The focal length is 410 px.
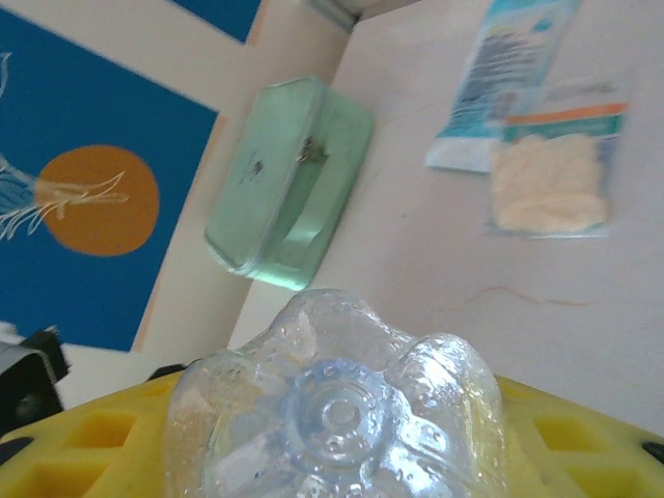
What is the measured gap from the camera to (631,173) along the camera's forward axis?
255 mm

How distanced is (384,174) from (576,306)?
25.2cm

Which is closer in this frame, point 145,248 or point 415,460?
point 415,460

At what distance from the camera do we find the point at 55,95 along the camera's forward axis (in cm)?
51.9

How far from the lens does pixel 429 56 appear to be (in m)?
0.46

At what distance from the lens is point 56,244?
562 mm

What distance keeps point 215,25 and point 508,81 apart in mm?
445

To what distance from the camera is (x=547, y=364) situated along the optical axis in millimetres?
263

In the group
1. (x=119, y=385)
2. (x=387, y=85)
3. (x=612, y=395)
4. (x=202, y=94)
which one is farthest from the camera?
(x=119, y=385)

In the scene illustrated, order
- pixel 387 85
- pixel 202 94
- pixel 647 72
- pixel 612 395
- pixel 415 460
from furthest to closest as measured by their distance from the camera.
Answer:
pixel 202 94 → pixel 387 85 → pixel 647 72 → pixel 612 395 → pixel 415 460

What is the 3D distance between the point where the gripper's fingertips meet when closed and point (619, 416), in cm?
21.5

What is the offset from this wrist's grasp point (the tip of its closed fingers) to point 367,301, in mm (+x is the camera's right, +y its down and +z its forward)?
(38, 20, 327)

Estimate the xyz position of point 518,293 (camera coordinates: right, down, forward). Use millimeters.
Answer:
(136, 32, 293)

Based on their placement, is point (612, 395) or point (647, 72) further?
point (647, 72)

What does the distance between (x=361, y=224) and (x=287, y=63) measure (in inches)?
13.52

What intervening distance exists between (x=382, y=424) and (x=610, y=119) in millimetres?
296

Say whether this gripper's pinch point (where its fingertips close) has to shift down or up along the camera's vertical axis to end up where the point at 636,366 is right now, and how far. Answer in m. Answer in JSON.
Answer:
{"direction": "down", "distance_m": 0.032}

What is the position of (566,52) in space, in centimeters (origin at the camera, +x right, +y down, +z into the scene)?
(18.5, -15.3, 31.5)

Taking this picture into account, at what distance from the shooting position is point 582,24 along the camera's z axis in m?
0.31

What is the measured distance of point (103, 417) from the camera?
0.07 metres

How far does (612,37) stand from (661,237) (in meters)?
0.16

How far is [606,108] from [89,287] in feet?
2.13

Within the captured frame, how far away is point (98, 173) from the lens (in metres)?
0.56

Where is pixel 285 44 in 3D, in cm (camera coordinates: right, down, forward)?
(-7.0, -32.5, 64.4)

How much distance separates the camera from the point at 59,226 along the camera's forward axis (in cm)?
55.8

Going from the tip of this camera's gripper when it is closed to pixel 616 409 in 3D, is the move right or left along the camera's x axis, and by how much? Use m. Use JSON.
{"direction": "right", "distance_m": 0.160}

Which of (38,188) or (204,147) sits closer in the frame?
(38,188)
